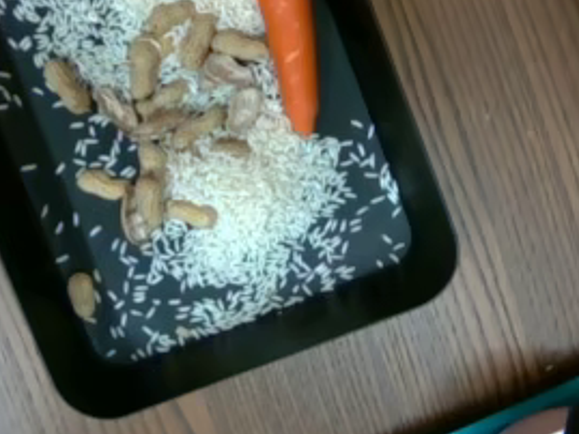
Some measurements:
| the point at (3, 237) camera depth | 30.0 centimetres |
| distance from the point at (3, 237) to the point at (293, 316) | 13.9 centimetres |
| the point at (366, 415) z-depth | 35.7 centimetres |
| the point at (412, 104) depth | 33.7 centimetres |
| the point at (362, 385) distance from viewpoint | 35.5 centimetres |
